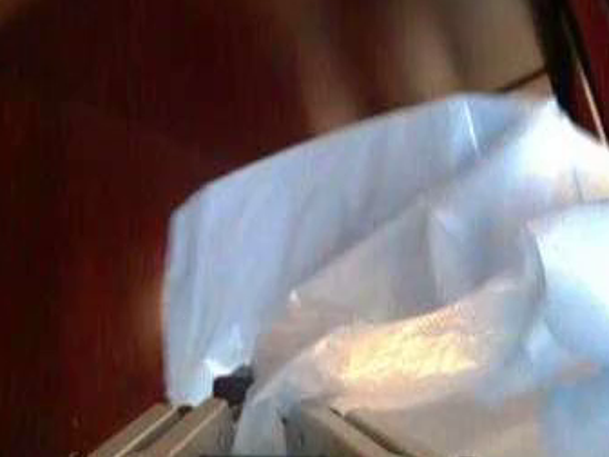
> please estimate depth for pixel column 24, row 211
630 millimetres
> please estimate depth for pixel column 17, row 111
655 millimetres
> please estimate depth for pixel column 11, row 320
591 millimetres
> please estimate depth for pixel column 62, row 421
580 millimetres
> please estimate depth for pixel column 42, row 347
592 millimetres
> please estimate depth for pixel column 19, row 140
651 millimetres
